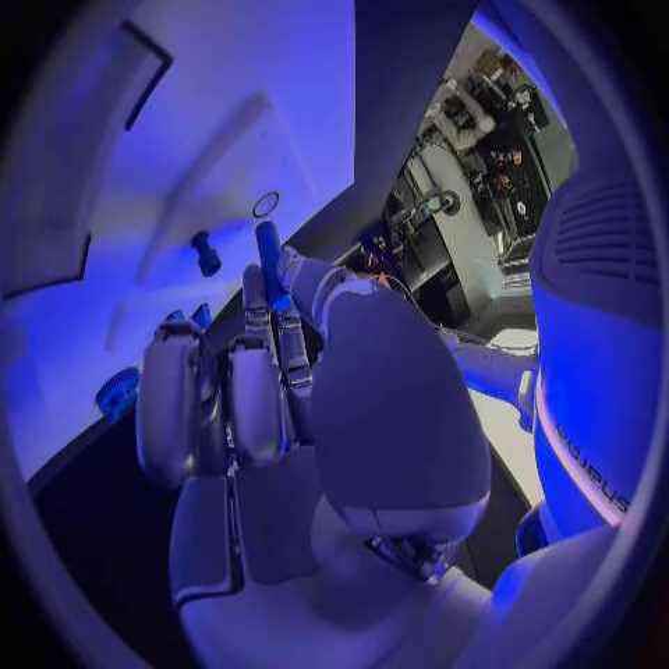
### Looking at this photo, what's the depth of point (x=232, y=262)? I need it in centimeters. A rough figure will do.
Roughly 16 cm.

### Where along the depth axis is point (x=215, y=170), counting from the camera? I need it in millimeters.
Its depth is about 67 mm.

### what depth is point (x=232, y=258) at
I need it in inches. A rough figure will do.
Depth: 6 in.

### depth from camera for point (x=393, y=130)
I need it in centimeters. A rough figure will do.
Its depth is about 14 cm.

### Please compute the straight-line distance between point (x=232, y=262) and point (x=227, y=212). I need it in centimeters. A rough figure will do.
Around 7 cm.

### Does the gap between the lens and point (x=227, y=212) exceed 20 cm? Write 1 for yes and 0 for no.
0

